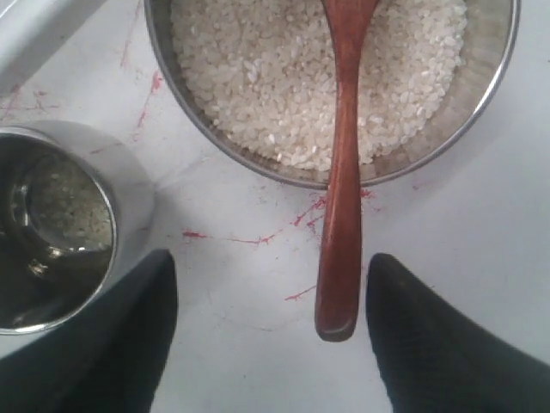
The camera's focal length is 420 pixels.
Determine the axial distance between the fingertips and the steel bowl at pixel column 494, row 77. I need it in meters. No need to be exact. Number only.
0.06
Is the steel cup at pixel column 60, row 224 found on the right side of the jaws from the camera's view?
No
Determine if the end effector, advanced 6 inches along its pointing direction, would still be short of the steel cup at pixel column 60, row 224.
No
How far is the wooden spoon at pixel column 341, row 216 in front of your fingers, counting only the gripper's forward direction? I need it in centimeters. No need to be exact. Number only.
2
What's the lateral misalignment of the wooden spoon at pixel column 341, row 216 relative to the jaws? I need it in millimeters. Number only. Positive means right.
20
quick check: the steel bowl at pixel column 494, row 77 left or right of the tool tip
right
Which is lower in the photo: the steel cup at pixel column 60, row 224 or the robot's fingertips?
The robot's fingertips
